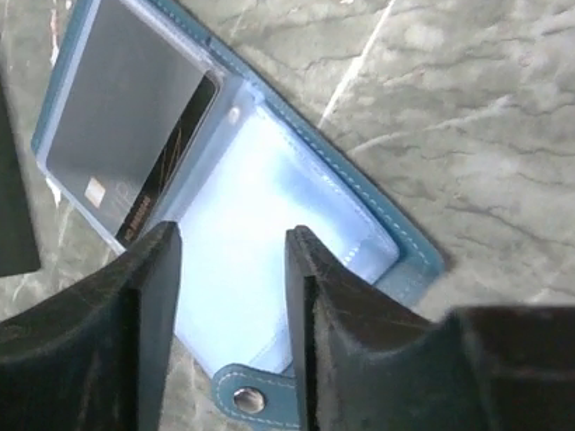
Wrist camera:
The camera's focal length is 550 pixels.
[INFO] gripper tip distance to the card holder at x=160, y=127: 2.3in
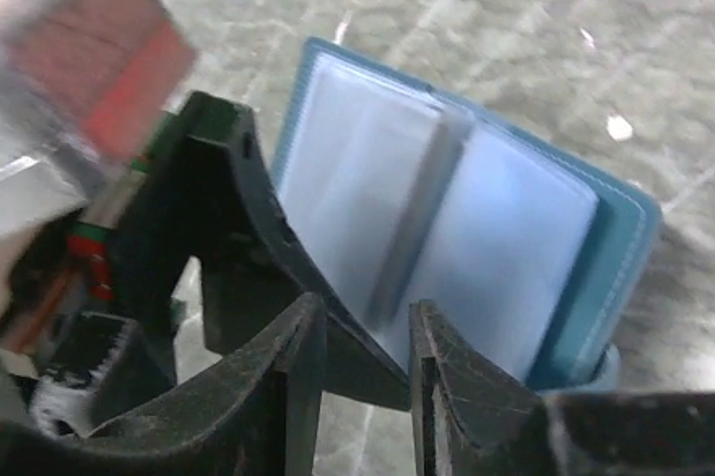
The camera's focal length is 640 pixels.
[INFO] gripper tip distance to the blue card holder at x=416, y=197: 2.9in
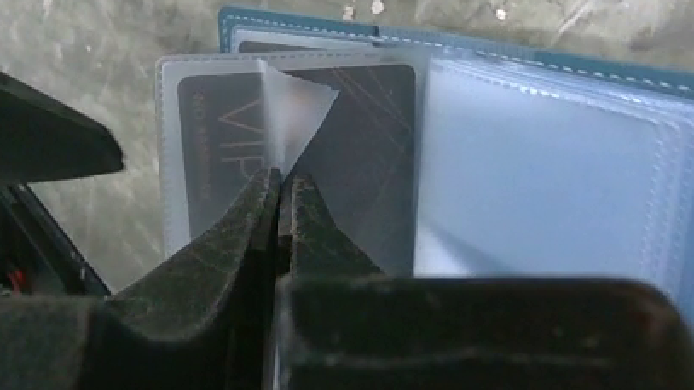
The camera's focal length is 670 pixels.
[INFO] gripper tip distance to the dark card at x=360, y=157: 0.6in
